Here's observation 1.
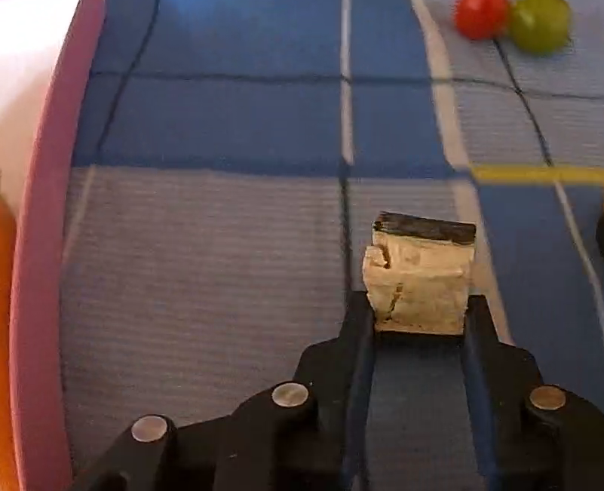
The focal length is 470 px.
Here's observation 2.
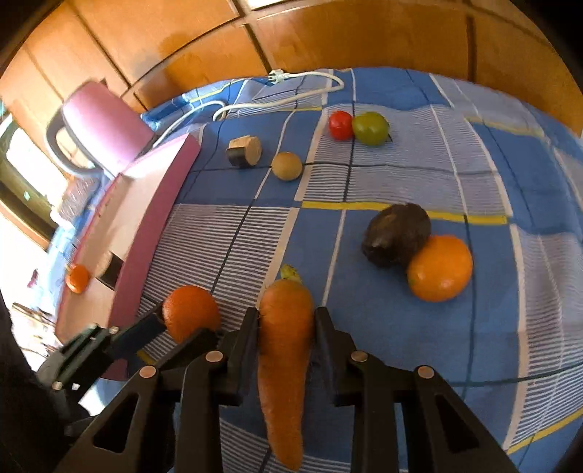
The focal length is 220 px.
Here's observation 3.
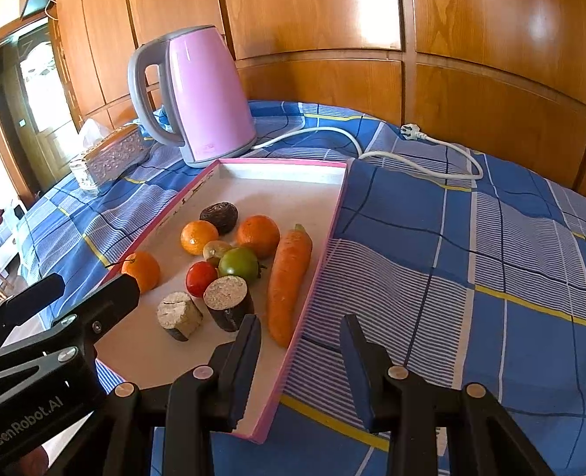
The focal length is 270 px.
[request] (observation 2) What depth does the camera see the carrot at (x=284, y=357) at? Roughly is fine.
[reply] Depth: 10 cm.
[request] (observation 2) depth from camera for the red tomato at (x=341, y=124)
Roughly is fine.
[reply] About 18 cm from the camera.
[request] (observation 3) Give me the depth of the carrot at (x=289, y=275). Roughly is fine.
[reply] That's 20 cm.
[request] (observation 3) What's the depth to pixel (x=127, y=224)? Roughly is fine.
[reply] Estimated at 32 cm.
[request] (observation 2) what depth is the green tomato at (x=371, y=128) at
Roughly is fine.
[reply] 16 cm or so.
